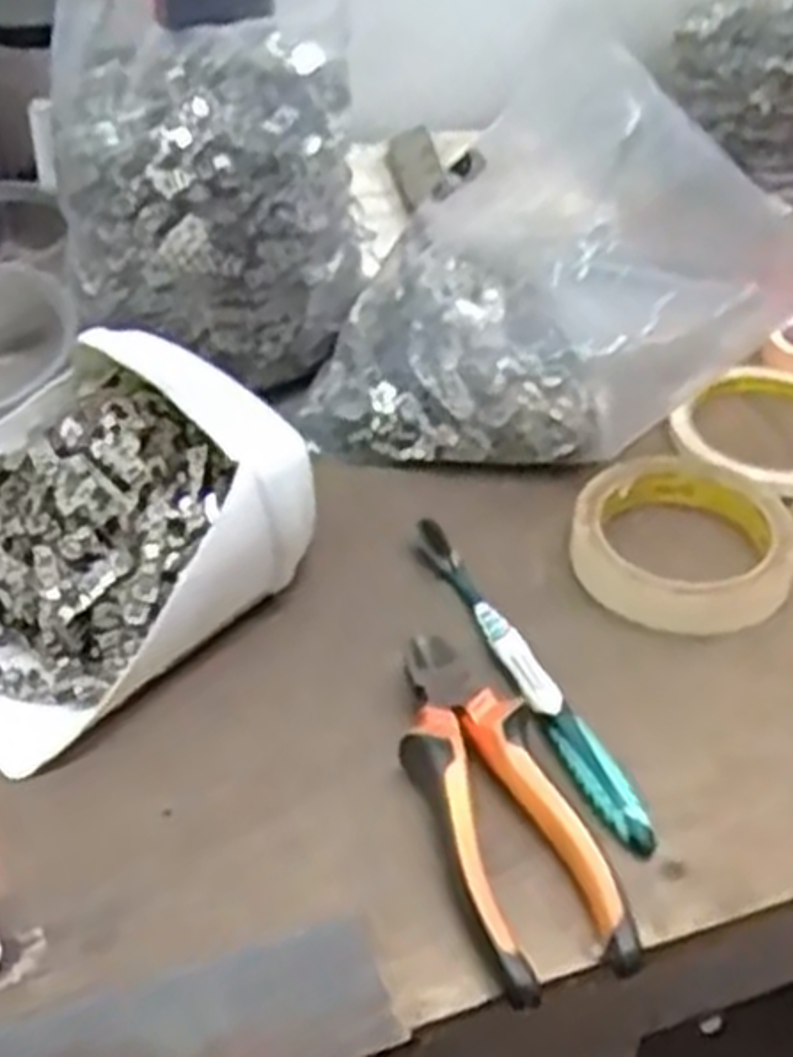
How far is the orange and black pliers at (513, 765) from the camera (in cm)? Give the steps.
Edges: (415, 637), (634, 970)
True size parallel to the image plane ≈ 14.9 cm
Apparent size = sqrt((634 - 415)^2 + (970 - 637)^2) = 399 px
Focal length ≈ 1330 px
Distance from the camera = focal length * true size / apparent size = 1330 * 14.9 / 399 = 49.7 cm
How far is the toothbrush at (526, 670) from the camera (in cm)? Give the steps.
Edges: (417, 527), (653, 852)
True size parallel to the image plane ≈ 16.6 cm
Apparent size = sqrt((653 - 417)^2 + (852 - 527)^2) = 402 px
Distance from the camera = focal length * true size / apparent size = 1330 * 16.6 / 402 = 54.9 cm
